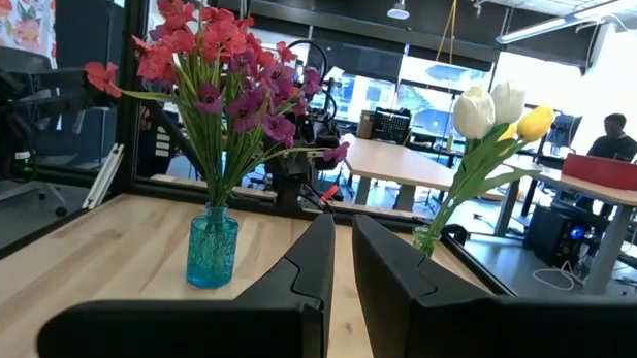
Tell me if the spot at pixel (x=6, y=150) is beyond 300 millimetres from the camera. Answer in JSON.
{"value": true}
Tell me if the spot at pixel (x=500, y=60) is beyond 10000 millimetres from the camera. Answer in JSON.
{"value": false}
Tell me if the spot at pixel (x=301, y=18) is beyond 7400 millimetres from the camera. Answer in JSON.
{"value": false}
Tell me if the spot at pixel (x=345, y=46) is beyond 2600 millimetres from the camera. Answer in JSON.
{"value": true}
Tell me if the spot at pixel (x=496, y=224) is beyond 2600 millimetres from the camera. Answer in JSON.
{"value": true}
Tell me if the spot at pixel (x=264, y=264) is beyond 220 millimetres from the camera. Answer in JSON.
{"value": true}
